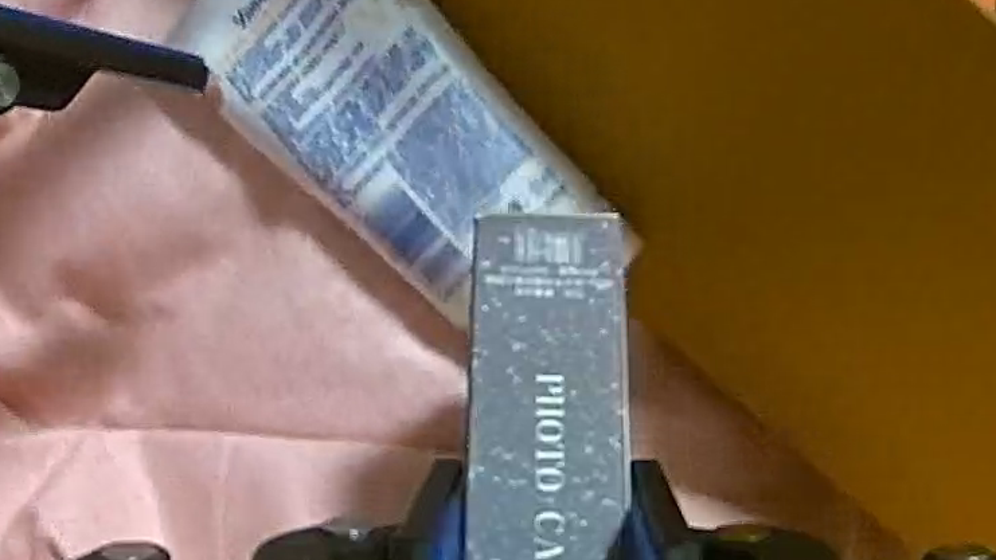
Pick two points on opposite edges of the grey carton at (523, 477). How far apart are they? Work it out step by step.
Actual span: about 2.2 cm
Opposite edges: (463, 477), (633, 479)
Span in the image = sqrt((633 - 463)^2 + (479 - 477)^2) = 170 px
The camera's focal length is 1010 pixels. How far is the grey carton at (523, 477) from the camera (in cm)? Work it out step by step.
Depth = focal length * actual span / span in the image = 1010 * 2.2 / 170 = 13.1 cm
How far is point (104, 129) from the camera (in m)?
0.239
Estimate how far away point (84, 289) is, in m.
0.231
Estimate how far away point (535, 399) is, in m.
0.136
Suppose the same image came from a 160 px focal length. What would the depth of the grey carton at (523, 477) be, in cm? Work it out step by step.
Depth = focal length * actual span / span in the image = 160 * 2.2 / 170 = 2.1 cm
